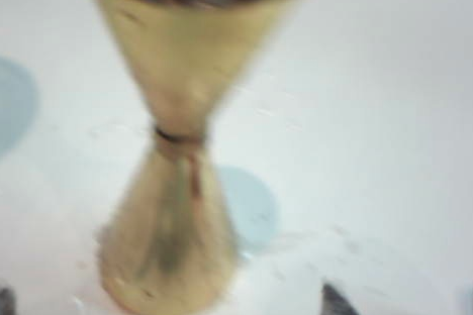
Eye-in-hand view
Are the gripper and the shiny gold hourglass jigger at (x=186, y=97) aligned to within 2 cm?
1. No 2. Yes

1. No

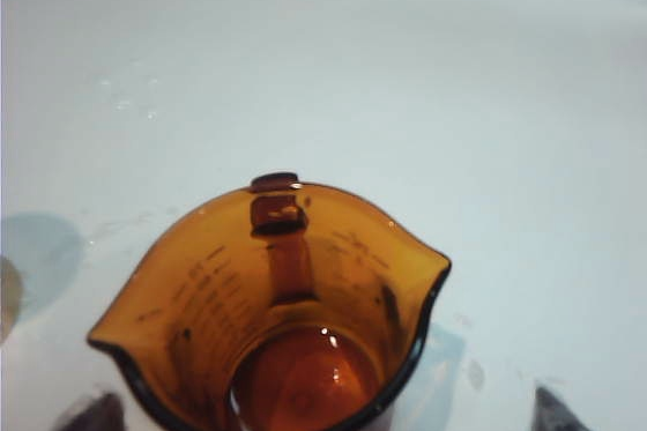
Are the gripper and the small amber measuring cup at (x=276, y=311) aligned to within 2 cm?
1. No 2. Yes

1. No

